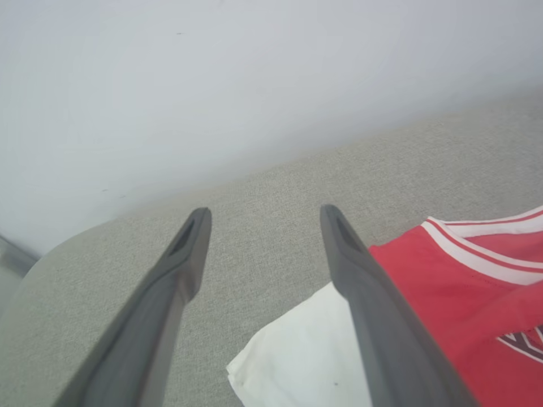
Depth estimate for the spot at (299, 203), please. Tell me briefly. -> The camera is separated from the spot at (299, 203) by 12.7 inches.
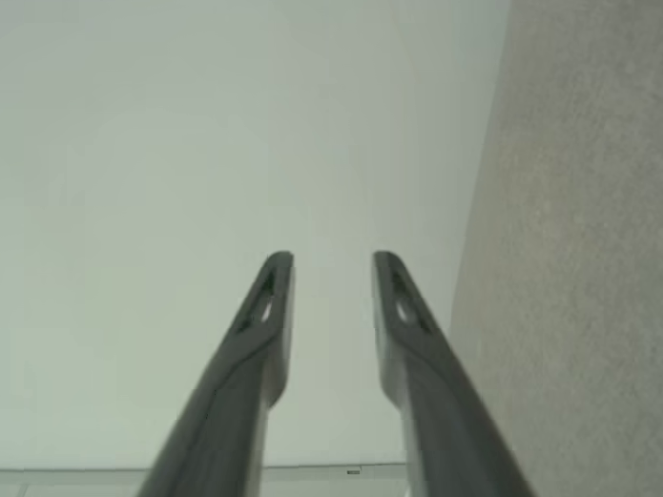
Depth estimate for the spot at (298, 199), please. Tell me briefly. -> The camera is separated from the spot at (298, 199) by 27.0 inches.
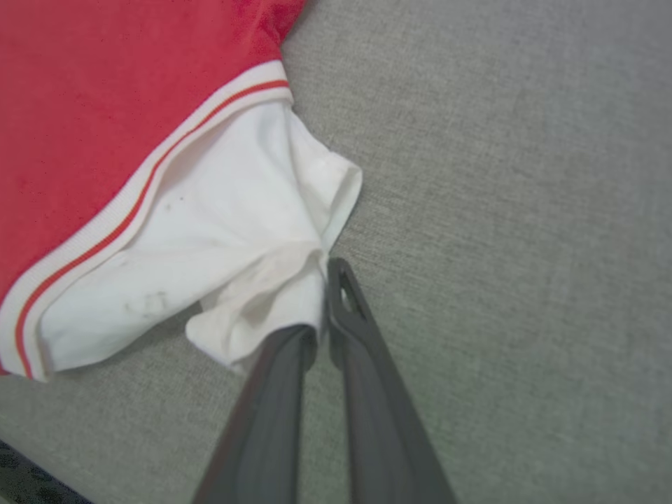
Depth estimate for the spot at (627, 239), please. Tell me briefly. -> The camera is separated from the spot at (627, 239) by 5.4 inches.
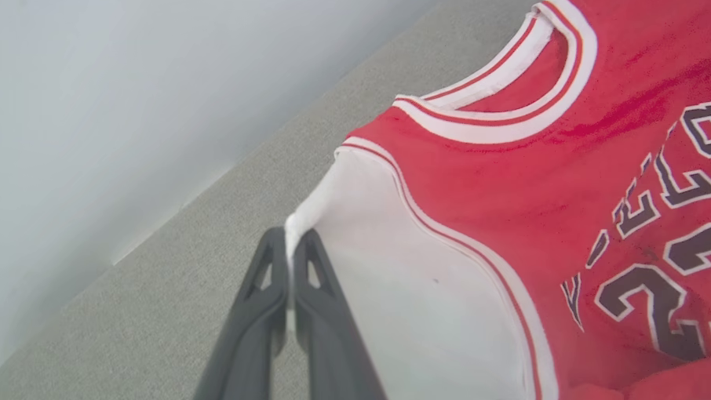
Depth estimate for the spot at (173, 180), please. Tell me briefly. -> The camera is separated from the spot at (173, 180) by 20.2 inches.
